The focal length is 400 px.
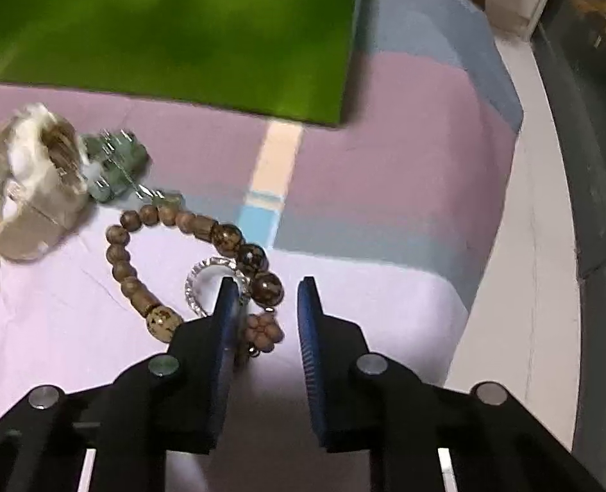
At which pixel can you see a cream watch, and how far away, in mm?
(30, 185), 114 mm

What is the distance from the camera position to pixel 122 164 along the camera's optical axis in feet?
0.49

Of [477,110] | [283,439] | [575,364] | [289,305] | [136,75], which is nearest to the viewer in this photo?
[283,439]

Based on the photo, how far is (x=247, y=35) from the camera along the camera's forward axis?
0.440ft

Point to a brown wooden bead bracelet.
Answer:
(170, 248)

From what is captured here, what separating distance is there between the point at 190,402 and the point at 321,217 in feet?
0.32

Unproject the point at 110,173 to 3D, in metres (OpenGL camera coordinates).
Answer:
(-0.078, 0.028, -0.146)

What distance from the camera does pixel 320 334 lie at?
3.79 inches

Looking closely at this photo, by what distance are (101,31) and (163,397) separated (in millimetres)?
155

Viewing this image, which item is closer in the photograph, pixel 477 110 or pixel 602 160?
pixel 477 110

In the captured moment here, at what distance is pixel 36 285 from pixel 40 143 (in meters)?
0.06

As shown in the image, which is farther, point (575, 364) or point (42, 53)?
point (575, 364)

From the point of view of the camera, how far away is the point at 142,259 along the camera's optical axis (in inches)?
5.55

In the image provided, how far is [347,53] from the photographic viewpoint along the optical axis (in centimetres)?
13.4

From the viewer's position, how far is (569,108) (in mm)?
760

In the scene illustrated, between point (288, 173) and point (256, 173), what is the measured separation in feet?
0.04

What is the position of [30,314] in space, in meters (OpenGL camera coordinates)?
(-0.104, -0.030, -0.126)

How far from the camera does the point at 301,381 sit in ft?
0.41

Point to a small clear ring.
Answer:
(210,280)

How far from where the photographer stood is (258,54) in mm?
142
